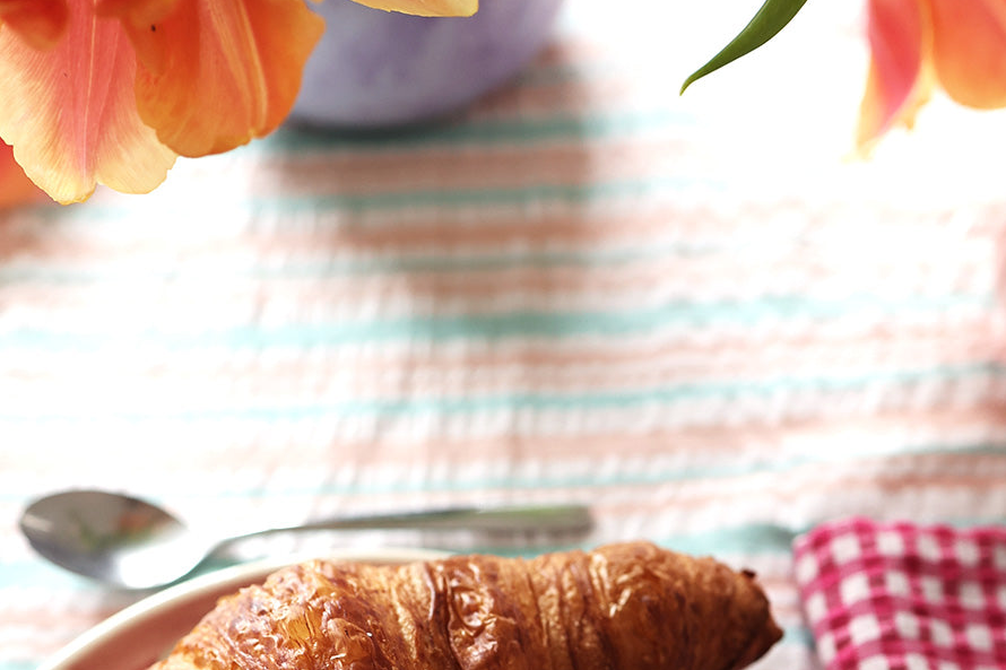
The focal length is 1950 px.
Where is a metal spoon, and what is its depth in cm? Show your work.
Location: (178, 548)
Edge pixels: (26, 538), (592, 523)
Span in pixels = √((592 − 26)² + (538 − 523)²) = 566 px
True span ≈ 13.8 cm
Distance from the camera = focal length × true span / span in pixels = 1950 × 13.8 / 566 = 47.5 cm
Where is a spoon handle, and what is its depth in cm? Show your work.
Location: (459, 520)
Edge pixels: (239, 537), (592, 518)
Span in pixels = √((592 − 239)² + (537 − 518)²) = 354 px
True span ≈ 8.7 cm
Distance from the camera = focal length × true span / span in pixels = 1950 × 8.7 / 354 = 47.9 cm
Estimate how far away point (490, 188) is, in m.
0.550
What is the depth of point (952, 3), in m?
0.410
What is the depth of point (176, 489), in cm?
49.3
